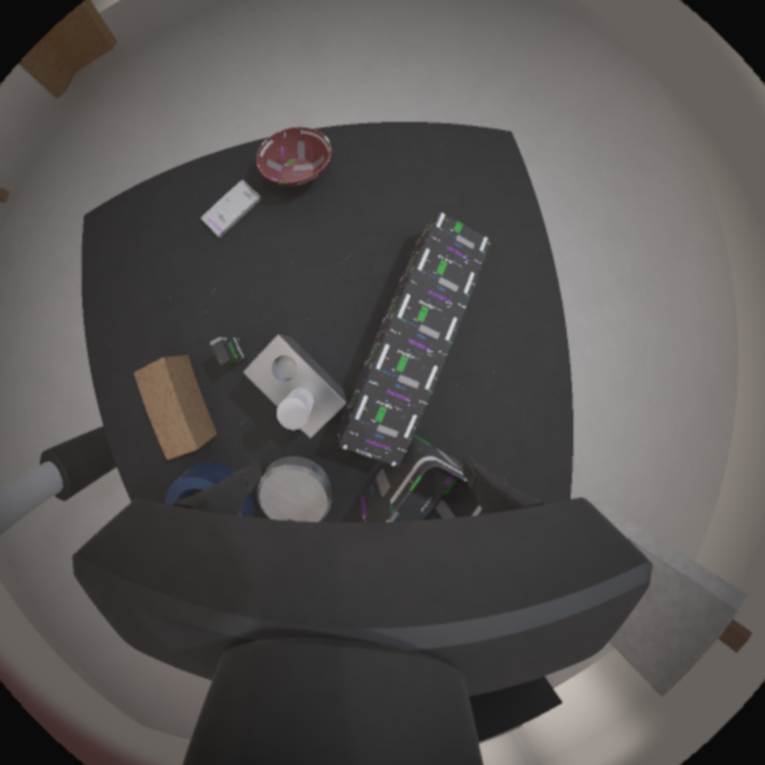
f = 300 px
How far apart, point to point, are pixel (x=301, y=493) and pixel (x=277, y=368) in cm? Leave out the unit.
14.1
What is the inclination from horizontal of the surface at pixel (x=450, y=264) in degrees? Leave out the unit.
0
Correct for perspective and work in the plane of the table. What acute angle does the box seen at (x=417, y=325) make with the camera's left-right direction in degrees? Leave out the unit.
67
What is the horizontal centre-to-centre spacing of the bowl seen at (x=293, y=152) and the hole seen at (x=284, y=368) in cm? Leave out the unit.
23.6
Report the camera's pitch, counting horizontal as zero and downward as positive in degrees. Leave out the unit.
79
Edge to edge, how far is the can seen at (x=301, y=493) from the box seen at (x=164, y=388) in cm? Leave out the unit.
7.3
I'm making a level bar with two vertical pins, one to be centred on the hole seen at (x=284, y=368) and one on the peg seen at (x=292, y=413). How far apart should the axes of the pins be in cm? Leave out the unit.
3.1
